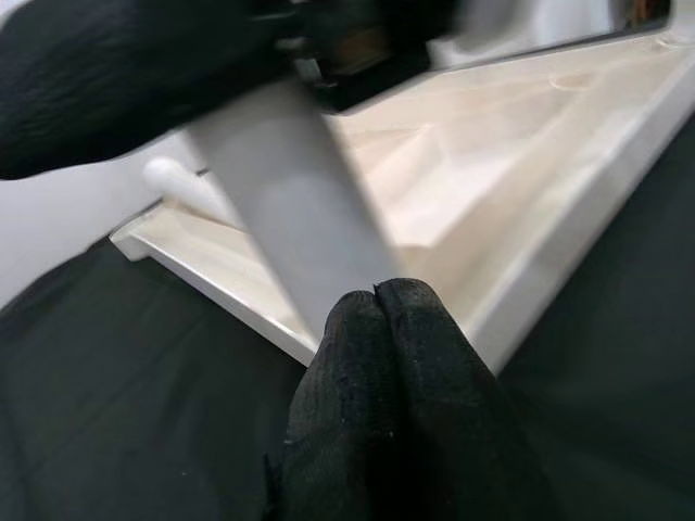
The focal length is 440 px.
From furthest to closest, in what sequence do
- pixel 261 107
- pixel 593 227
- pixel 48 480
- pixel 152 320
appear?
pixel 152 320 → pixel 48 480 → pixel 593 227 → pixel 261 107

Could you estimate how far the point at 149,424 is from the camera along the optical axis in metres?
0.287

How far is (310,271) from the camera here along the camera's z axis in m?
0.135

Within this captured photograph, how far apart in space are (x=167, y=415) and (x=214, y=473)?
7.2 centimetres

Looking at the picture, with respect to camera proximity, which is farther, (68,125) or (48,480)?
(48,480)

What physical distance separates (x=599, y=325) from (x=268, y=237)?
0.154 meters

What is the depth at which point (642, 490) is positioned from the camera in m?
0.145

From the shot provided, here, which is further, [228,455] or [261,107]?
[228,455]

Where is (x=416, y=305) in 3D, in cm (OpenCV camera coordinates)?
(1.2, 0.8, 7.8)

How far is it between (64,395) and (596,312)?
391 millimetres

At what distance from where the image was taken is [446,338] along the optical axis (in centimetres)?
7.0

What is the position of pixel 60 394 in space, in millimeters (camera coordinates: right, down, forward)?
(-241, 112, 362)

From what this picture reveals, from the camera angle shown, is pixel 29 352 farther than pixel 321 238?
Yes

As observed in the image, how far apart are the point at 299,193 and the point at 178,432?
212mm

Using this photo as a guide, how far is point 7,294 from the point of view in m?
0.608

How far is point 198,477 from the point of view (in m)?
0.237

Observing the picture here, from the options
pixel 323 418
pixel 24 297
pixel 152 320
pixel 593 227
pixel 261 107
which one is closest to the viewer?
pixel 323 418

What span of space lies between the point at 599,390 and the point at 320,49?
0.543ft

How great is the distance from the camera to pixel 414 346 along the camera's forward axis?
6.9cm

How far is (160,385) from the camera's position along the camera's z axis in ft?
1.027

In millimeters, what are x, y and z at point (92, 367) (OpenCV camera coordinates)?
(-221, 92, 374)

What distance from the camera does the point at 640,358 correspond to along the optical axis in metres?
0.179

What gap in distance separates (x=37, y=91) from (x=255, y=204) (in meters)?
0.056
